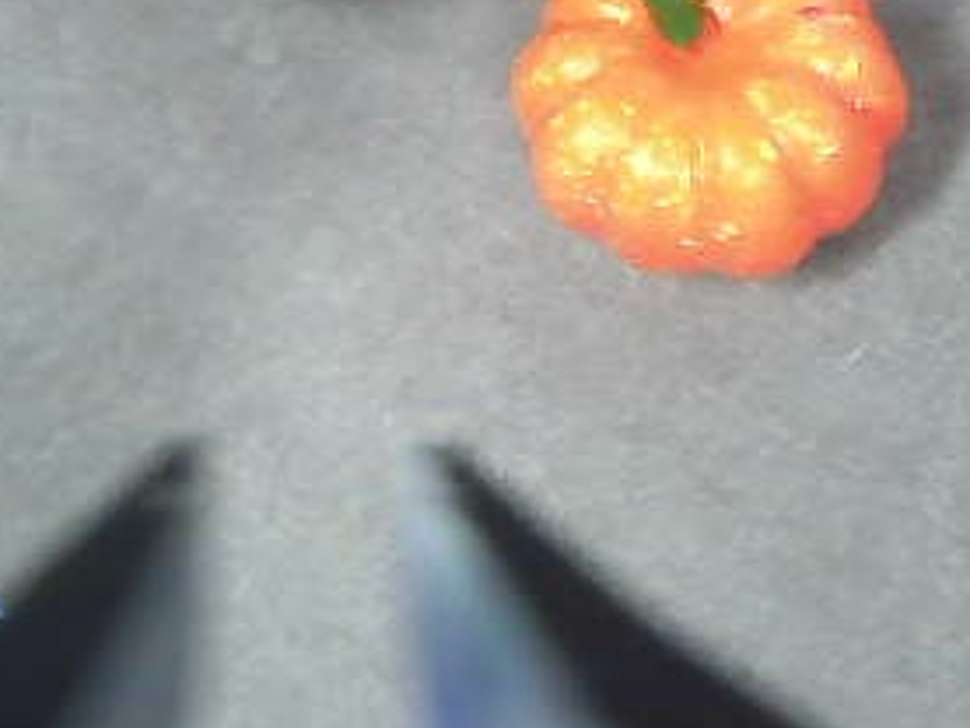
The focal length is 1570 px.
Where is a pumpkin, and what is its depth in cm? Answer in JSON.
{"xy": [705, 92], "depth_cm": 32.9}
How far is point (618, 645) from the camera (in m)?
0.10
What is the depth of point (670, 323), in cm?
36.8
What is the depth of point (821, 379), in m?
0.35
